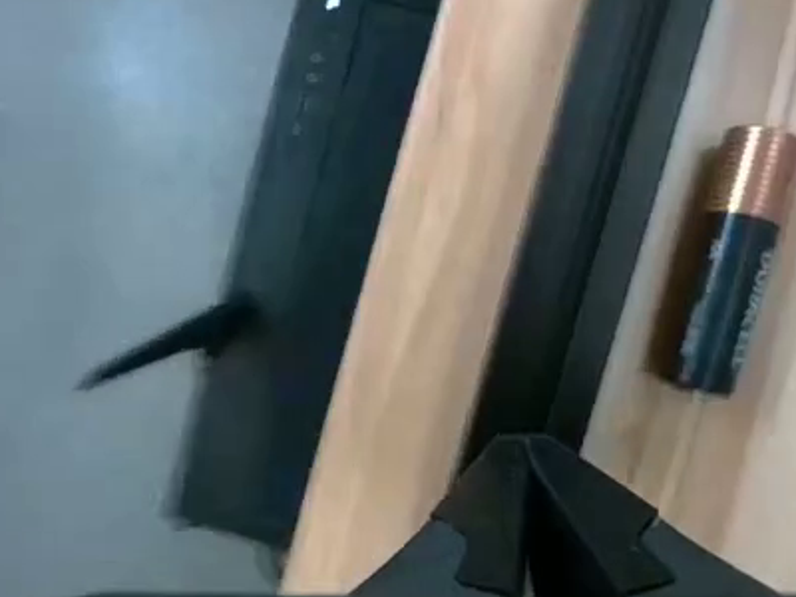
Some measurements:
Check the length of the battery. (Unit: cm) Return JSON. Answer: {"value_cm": 4.9}
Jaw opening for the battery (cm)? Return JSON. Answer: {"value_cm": 1.2}
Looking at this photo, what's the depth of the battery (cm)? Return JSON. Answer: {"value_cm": 11.5}
